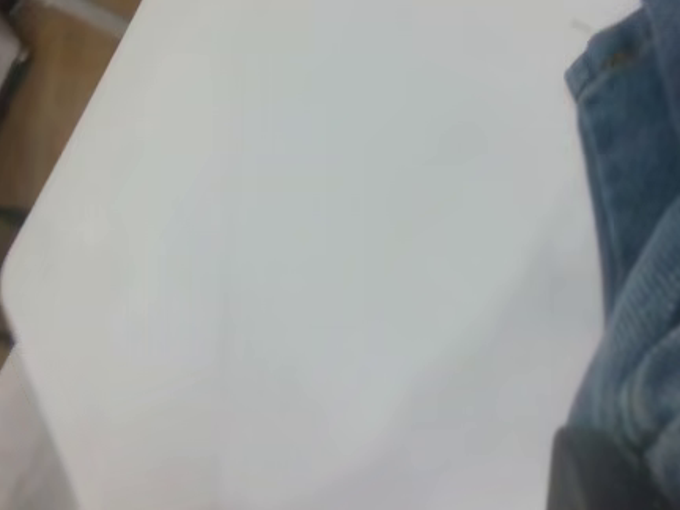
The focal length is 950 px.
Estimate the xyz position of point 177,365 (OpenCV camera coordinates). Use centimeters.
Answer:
(-9.4, 6.4, 55.1)

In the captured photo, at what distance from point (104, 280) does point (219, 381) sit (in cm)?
15.8

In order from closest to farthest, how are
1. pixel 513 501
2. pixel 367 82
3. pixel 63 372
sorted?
pixel 513 501 < pixel 367 82 < pixel 63 372

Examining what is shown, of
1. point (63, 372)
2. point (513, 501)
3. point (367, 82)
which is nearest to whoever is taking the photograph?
point (513, 501)

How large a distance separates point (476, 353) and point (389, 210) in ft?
0.300

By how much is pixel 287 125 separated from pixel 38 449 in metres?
0.958

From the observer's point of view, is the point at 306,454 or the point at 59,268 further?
the point at 59,268

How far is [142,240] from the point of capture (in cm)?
61.5

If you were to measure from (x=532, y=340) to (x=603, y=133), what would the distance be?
0.085 metres

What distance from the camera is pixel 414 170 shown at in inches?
17.89

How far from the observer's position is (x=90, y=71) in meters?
2.802

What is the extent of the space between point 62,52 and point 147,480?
2666mm

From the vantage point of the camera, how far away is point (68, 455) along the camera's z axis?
612 mm

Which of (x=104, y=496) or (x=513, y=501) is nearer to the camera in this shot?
(x=513, y=501)

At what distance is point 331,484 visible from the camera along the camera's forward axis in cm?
44.1

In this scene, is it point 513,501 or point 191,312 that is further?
point 191,312

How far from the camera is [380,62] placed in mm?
493

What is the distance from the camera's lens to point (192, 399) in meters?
0.532

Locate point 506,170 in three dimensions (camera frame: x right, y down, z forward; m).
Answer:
(0.071, -0.036, 0.415)

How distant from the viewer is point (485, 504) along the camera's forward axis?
380 millimetres

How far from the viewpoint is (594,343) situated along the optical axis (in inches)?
14.33

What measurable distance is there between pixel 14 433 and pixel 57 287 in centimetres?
80.5

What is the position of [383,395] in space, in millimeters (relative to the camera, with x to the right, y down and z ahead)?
(19, 63, 432)
